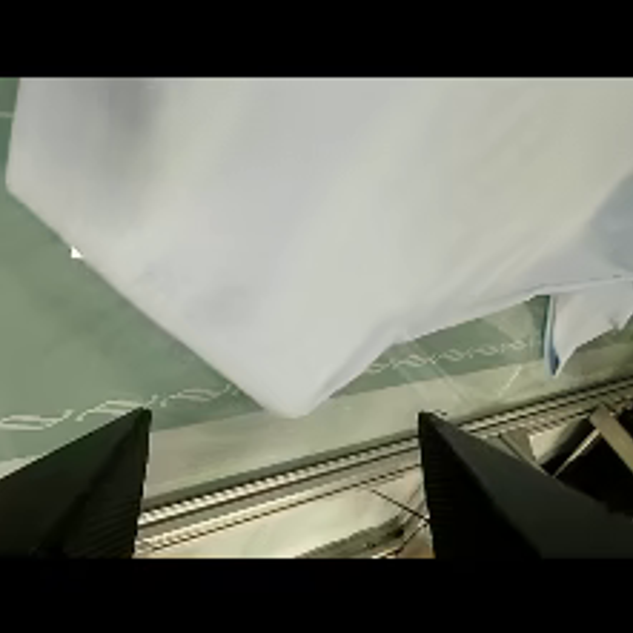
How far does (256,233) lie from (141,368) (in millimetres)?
67

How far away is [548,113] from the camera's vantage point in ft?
0.98

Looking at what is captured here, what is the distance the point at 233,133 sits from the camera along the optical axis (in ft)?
0.69

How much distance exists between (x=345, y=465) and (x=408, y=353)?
84 millimetres

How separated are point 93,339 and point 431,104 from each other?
14.8cm

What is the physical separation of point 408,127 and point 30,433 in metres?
0.18

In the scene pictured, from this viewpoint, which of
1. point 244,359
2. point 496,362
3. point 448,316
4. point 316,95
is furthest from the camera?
point 496,362

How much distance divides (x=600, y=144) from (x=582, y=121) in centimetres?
2.7

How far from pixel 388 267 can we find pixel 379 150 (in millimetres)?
63

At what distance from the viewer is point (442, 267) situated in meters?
0.33

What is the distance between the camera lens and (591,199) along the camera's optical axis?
1.206 ft

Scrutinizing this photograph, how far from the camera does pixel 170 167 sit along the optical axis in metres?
0.20

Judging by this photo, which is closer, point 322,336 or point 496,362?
point 322,336

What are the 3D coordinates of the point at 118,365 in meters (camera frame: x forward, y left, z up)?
(0.247, 0.072, -0.018)

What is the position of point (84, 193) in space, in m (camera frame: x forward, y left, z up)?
(0.192, 0.065, 0.035)

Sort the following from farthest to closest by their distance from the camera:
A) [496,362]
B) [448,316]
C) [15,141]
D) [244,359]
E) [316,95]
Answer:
[496,362] → [448,316] → [244,359] → [316,95] → [15,141]

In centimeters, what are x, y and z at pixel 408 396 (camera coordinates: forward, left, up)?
(40.6, -5.4, -4.7)

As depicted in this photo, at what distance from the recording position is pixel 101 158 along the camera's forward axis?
7.41 inches

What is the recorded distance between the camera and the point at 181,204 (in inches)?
8.44

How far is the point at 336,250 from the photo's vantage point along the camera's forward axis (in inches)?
10.86

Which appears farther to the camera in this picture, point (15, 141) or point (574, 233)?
point (574, 233)

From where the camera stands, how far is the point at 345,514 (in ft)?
1.55

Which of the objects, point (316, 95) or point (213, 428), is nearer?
point (316, 95)
